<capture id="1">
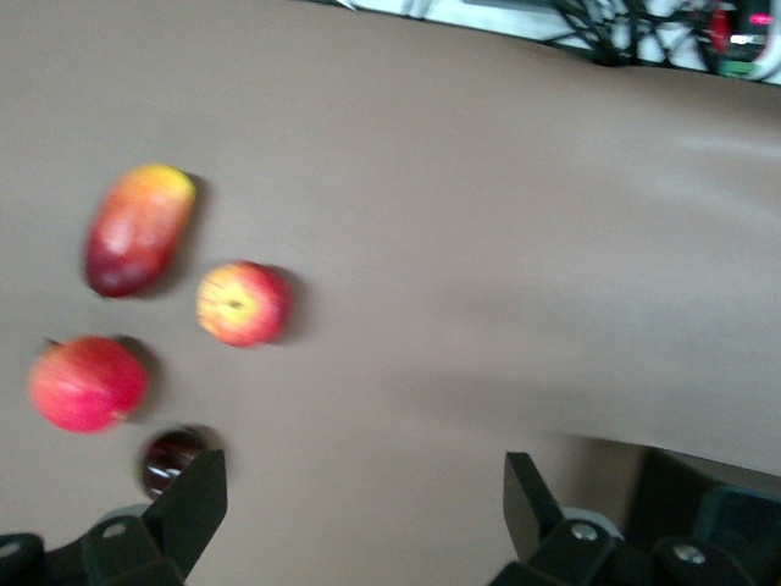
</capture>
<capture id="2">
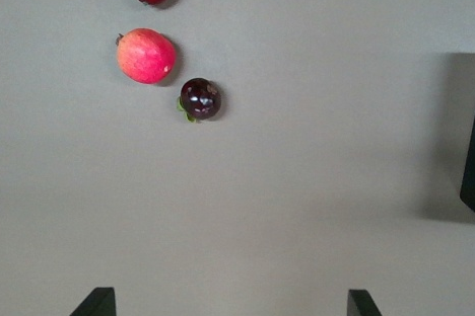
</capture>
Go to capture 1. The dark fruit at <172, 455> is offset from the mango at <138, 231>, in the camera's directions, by 0.8 in right, 7.2 in down and 0.5 in forward.
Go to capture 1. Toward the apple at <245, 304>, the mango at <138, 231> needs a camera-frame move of 3.5 in right, 2.3 in down and 0.4 in back.
